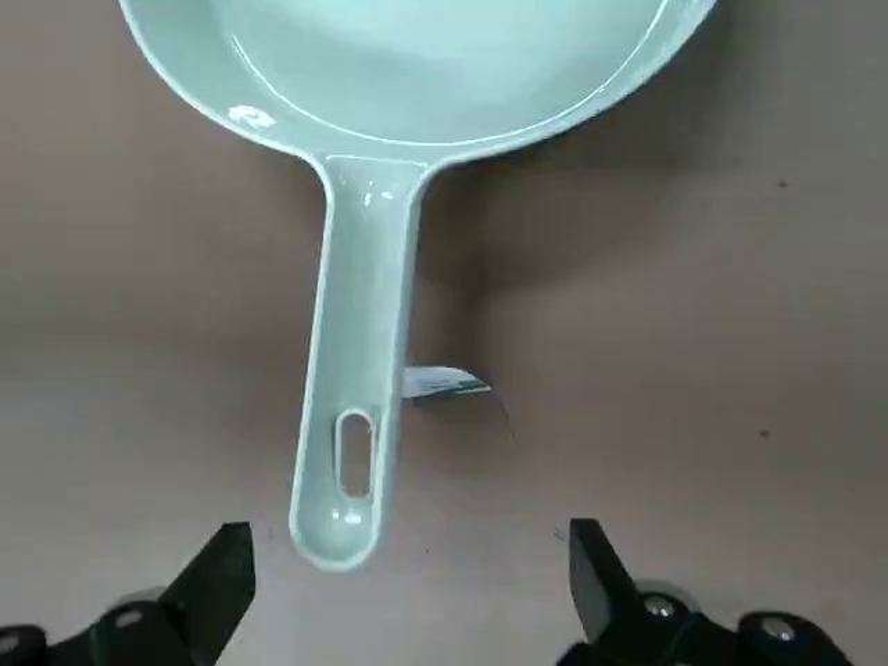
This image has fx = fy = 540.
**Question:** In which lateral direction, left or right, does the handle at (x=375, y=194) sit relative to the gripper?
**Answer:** Left.

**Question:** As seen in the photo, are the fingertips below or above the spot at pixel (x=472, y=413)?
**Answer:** Below.

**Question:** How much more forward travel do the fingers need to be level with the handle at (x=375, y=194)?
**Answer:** About 2.5 centimeters.

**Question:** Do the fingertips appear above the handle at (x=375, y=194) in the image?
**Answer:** No.

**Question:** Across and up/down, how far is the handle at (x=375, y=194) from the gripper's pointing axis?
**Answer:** Left by 1.4 centimeters and up by 9.7 centimeters.

